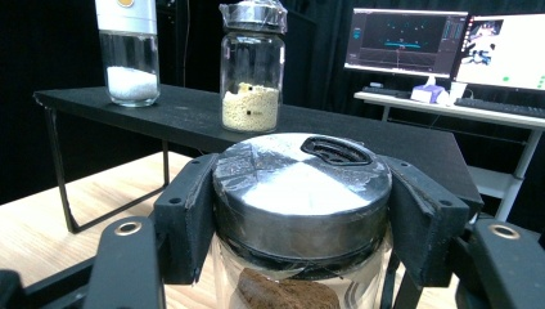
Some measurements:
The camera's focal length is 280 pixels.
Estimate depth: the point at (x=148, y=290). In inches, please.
Around 1.9 inches.
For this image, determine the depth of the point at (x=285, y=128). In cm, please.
Its depth is about 28.7 centimeters.
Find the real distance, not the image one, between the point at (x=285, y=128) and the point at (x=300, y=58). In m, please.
They're about 1.716 meters apart.
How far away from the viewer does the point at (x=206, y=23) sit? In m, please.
Depth: 1.482 meters.
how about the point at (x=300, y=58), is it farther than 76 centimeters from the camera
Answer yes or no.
Yes
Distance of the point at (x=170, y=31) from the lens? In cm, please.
I'd estimate 143.9 centimeters.
